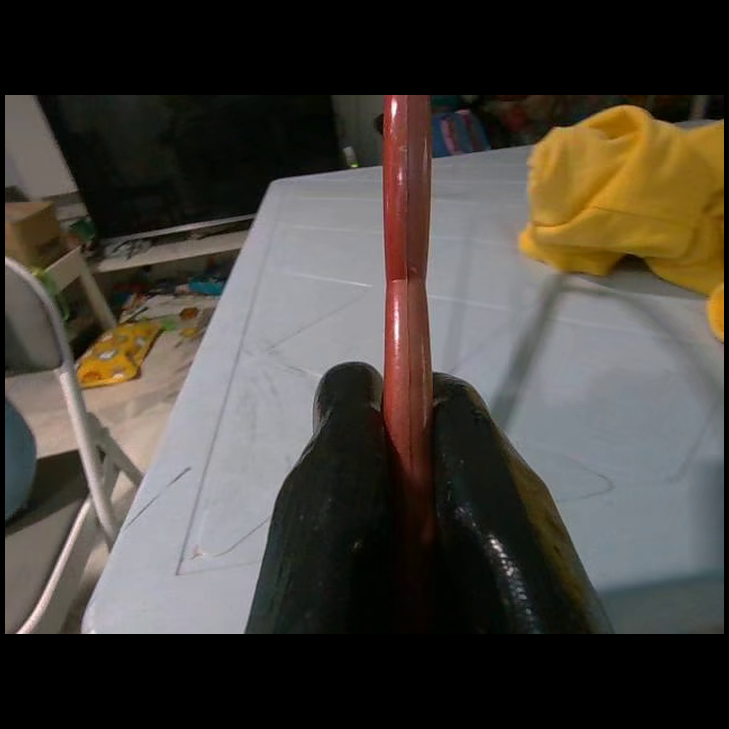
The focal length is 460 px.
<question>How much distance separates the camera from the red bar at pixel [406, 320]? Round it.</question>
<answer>0.08 metres.</answer>
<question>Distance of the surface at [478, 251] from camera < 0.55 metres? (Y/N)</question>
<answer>Y</answer>
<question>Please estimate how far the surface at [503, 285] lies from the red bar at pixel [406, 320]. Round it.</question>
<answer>Around 0.27 metres, point to point.</answer>
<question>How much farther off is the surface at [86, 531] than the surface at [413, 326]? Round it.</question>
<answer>I'd say 0.56 metres.</answer>
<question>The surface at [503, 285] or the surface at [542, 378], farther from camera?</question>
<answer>The surface at [503, 285].</answer>
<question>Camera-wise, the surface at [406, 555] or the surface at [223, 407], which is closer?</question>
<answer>The surface at [406, 555] is in front.</answer>
